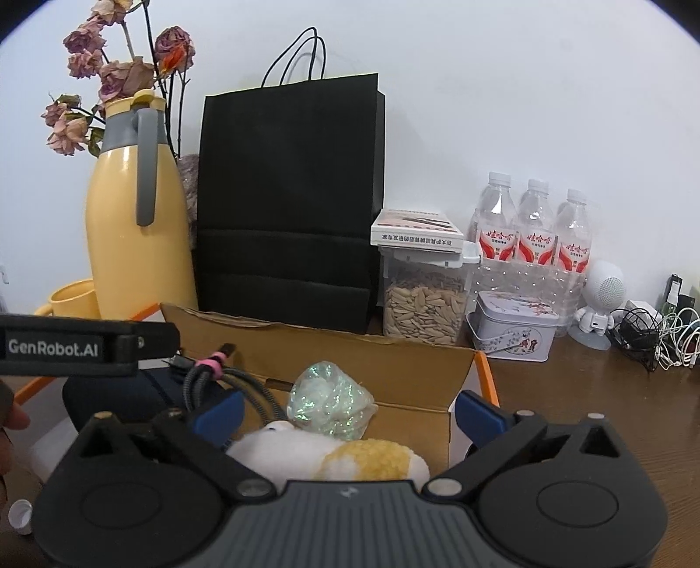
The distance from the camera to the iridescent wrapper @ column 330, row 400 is 220 mm.
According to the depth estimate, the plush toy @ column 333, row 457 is 158 mm from the camera.
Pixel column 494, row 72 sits 349 mm from the camera.
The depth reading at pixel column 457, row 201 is 445 mm.
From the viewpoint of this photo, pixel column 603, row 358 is 376 mm away.
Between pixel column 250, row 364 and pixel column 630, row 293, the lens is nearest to pixel column 250, row 364.
